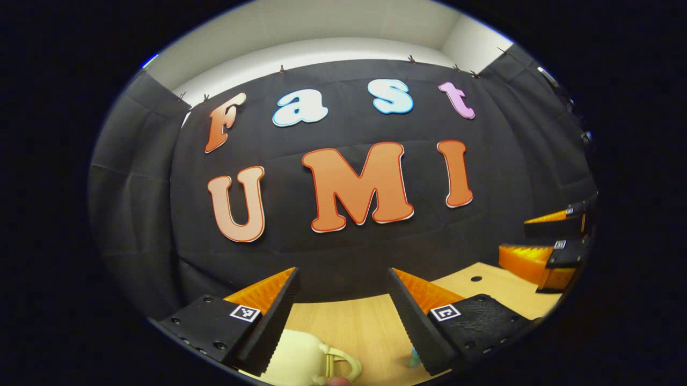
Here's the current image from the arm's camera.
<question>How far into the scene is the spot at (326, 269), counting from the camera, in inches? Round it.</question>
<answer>25 in.</answer>
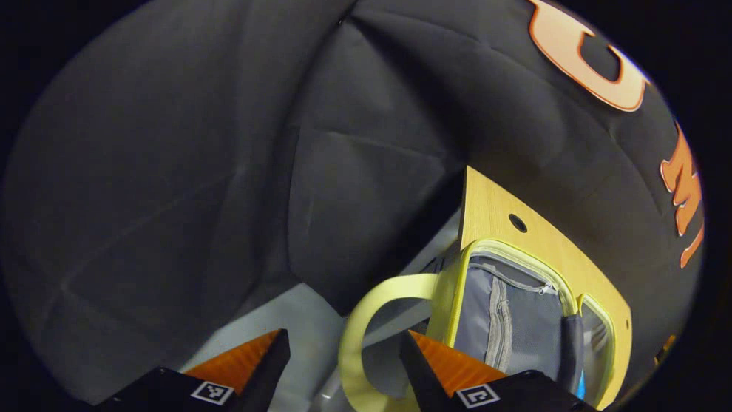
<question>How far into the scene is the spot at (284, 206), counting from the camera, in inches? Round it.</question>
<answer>24 in.</answer>
